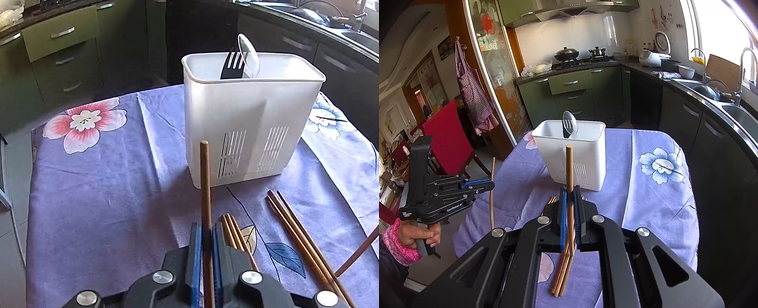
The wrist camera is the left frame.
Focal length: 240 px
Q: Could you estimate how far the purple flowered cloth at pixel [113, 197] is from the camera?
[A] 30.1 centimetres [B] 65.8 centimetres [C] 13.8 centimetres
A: A
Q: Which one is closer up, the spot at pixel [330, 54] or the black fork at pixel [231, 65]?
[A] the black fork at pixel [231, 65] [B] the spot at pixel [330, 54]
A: A
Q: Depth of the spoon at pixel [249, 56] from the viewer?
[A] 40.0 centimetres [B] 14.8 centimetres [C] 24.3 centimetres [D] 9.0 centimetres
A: C
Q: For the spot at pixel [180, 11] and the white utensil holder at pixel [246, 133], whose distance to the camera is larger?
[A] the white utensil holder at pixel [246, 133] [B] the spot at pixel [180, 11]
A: B
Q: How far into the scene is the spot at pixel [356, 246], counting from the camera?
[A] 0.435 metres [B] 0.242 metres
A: B
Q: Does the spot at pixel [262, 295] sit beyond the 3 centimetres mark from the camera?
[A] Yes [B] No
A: A
